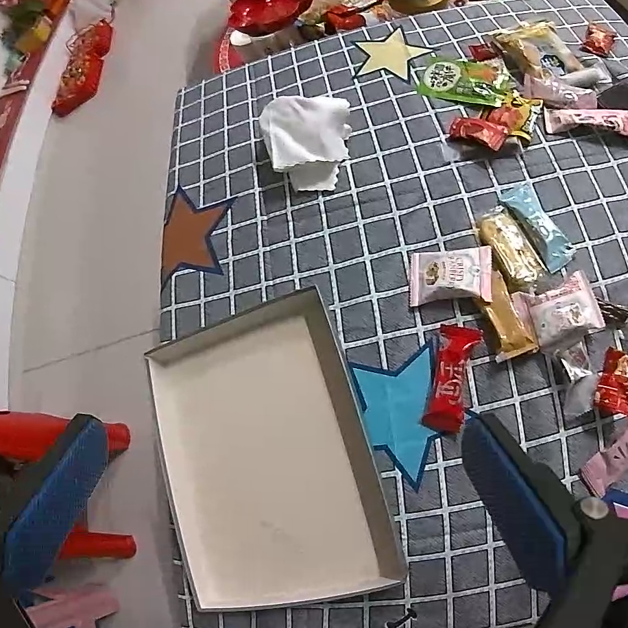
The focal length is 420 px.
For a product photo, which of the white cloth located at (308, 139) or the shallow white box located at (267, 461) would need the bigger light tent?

the shallow white box

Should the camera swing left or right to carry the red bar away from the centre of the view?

left

